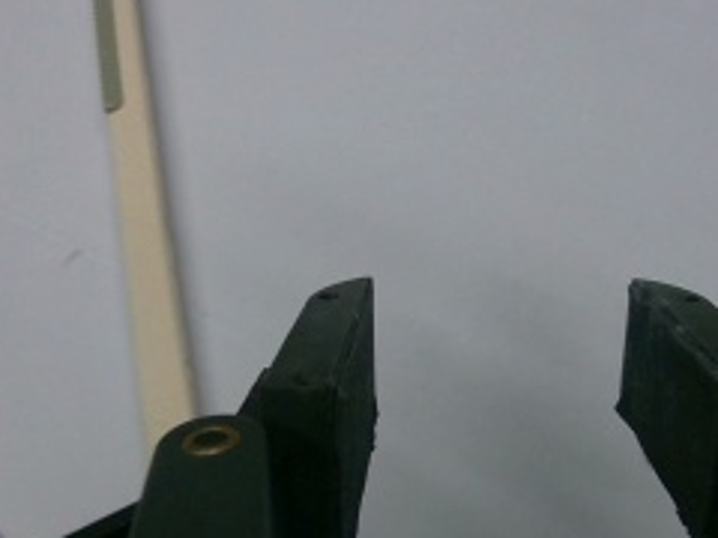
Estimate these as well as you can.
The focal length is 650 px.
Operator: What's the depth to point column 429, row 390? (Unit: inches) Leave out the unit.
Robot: 6.1
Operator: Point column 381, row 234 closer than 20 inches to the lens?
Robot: Yes
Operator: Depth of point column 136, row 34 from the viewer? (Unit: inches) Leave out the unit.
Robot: 8.8
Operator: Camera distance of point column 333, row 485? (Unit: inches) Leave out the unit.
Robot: 2.9
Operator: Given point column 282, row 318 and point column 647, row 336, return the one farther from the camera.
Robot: point column 282, row 318
